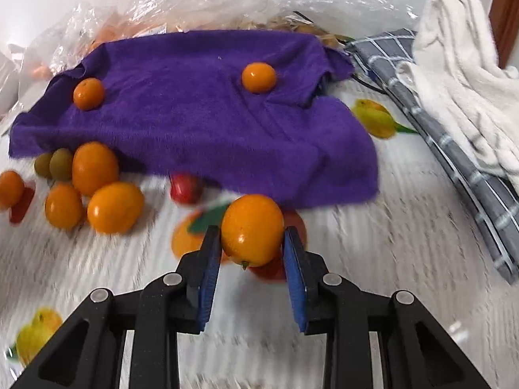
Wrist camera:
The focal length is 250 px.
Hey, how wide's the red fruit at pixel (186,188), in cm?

It measures about 2.1 cm.

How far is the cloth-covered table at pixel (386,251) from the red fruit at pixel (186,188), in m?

Straight line: 0.133 m.

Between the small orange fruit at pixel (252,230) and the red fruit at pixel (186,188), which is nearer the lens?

The small orange fruit is nearer the lens.

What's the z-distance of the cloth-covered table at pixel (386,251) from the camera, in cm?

I'd estimate 13.2 cm.

